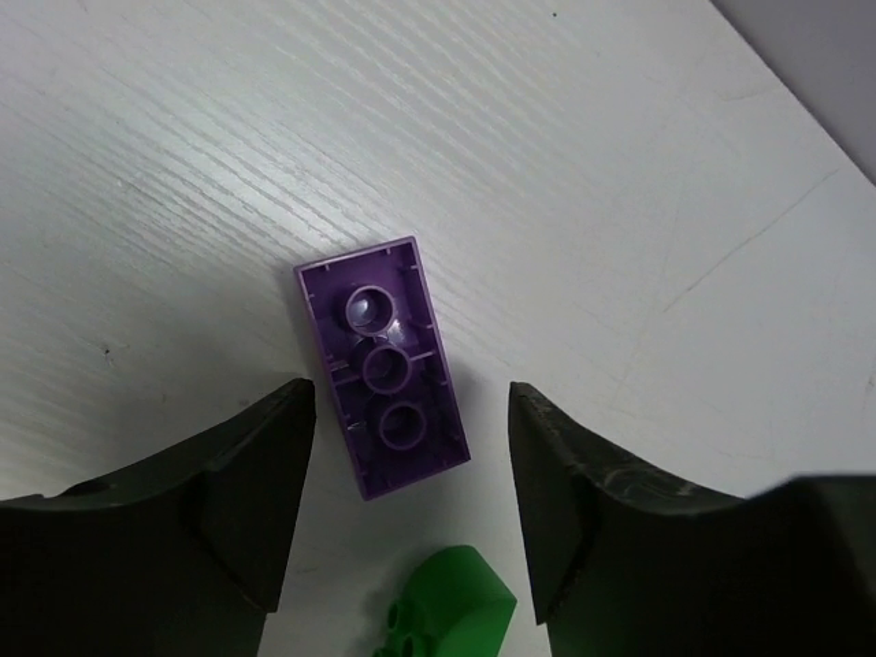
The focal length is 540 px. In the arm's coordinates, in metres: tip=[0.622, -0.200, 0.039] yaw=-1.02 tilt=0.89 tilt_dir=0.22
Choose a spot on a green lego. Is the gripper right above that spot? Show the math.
Green lego: pixel (455, 605)
Going straight down, the gripper lands at: (408, 394)
Offset right in the image ≈ 0.011 m
Offset up in the image ≈ -0.059 m
Image right, in the arm's axes = (cos(yaw), sin(yaw)) = (cos(-1.02), sin(-1.02)) = (0.523, -0.852)
Image up, in the arm's axes = (-sin(yaw), cos(yaw)) = (0.852, 0.523)
Move = offset right · image right + offset up · image up = 0.011 · (0.523, -0.852) + (-0.059) · (0.852, 0.523) = (-0.045, -0.040) m
Goal = tip + move = (0.622, -0.200) + (-0.045, -0.040) = (0.577, -0.240) m
Length of the move = √((-0.045)² + (-0.040)²) = 0.060 m
Lined up (within 0.02 m)? 0.060 ≥ 0.02, so no
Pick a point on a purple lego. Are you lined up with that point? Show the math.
Purple lego: pixel (372, 315)
Going straight down, the gripper lands at: (408, 394)
Offset right in the image ≈ -0.011 m
Offset up in the image ≈ 0.022 m
Image right, in the arm's axes = (cos(yaw), sin(yaw)) = (cos(-1.02), sin(-1.02)) = (0.523, -0.852)
Image up, in the arm's axes = (-sin(yaw), cos(yaw)) = (0.852, 0.523)
Move = offset right · image right + offset up · image up = -0.011 · (0.523, -0.852) + 0.022 · (0.852, 0.523) = (0.013, 0.021) m
Goal = tip + move = (0.622, -0.200) + (0.013, 0.021) = (0.635, -0.179) m
Length of the move = √(0.013² + 0.021²) = 0.025 m
Lined up (within 0.02 m)? 0.025 ≥ 0.02, so no
